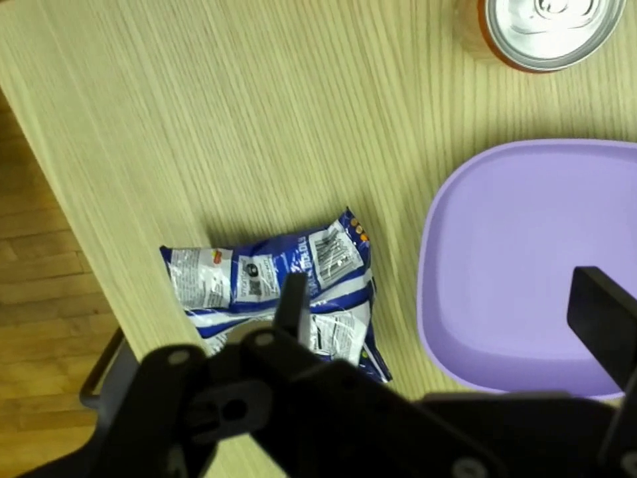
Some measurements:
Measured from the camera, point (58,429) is 151.9 centimetres away.
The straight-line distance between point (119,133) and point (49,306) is 118.5 centimetres.
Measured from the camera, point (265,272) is 33.1 centimetres away.
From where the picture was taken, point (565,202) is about 31.3 centimetres away.
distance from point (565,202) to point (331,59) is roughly 18.0 centimetres
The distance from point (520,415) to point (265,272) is 25.6 centimetres.
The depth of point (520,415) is 8.6 centimetres.
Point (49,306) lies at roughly 134.7 centimetres from the camera.
